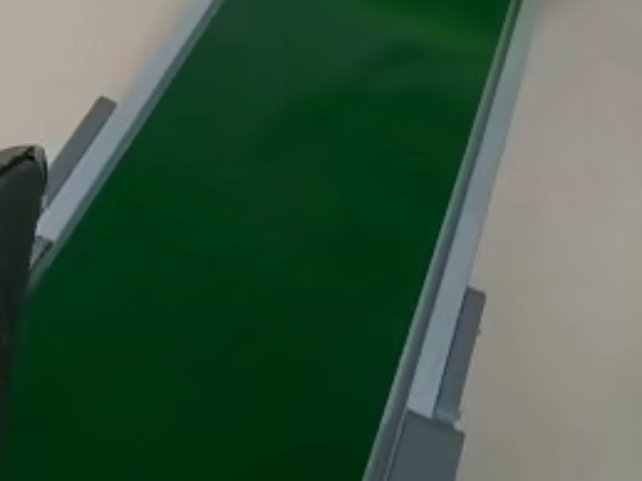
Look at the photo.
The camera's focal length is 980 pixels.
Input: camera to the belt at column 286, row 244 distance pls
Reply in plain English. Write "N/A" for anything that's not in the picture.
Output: Depth: 22.0 centimetres.
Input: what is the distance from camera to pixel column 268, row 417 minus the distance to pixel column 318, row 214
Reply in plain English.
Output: -3.1 centimetres.
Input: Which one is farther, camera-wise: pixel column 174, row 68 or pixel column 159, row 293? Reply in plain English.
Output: Pixel column 174, row 68 is more distant.
